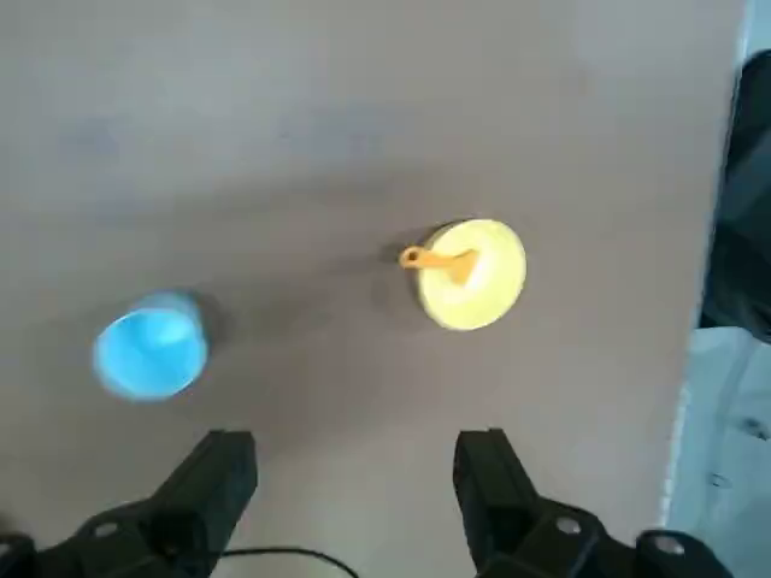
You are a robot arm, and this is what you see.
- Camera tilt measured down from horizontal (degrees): 65 degrees
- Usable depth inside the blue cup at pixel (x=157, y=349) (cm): 7.8 cm
